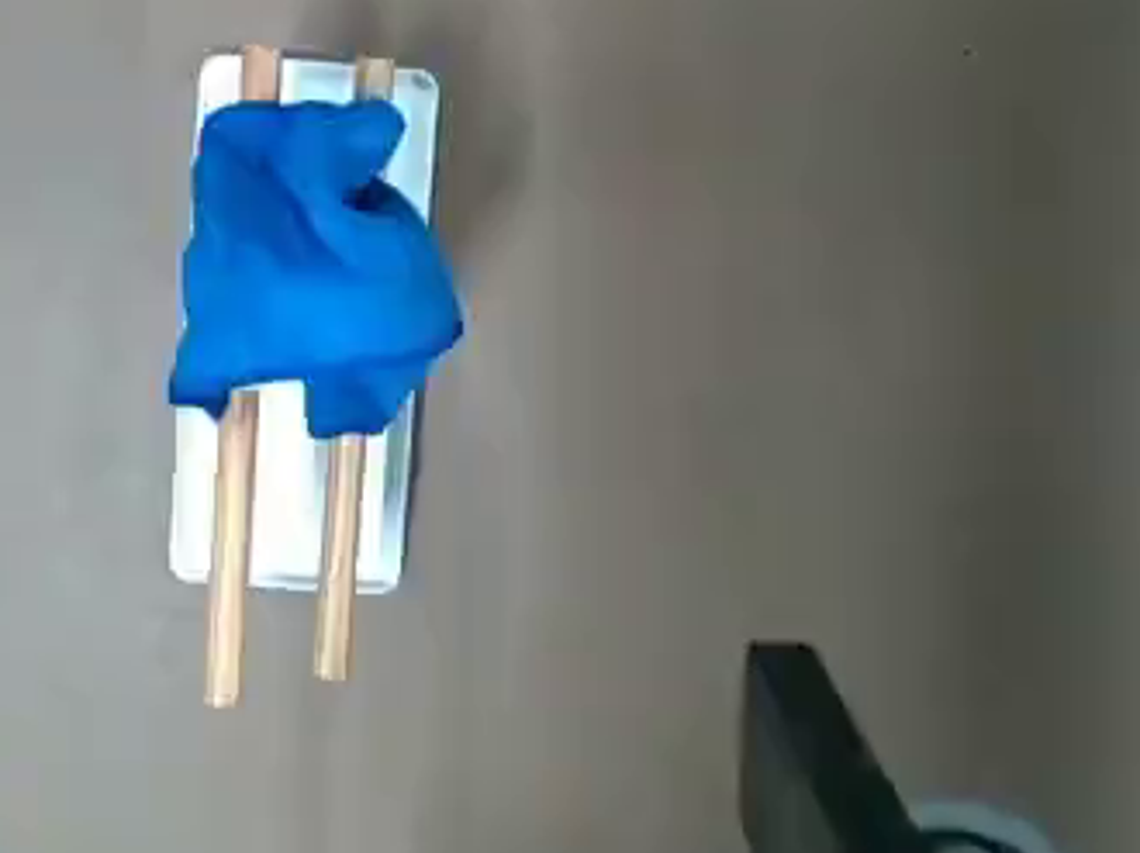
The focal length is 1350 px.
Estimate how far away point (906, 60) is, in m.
0.605
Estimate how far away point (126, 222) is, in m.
0.600
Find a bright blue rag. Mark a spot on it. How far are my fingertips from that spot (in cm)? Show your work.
Where the fingertips would meet: pixel (360, 664), depth: about 15.6 cm
Bright blue rag: pixel (312, 271), depth: about 41.8 cm
Forward = object depth - fingertip depth = 41.8 - 15.6 = 26.2 cm
Right of the fingertips: about -2.8 cm
Down from the fingertips: about -3.8 cm
Total distance = sqrt(forward^2 + right^2 + down^2) = sqrt(26.2^2 + (-2.8)^2 + (-3.8)^2) = 26.6 cm
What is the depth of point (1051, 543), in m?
0.625
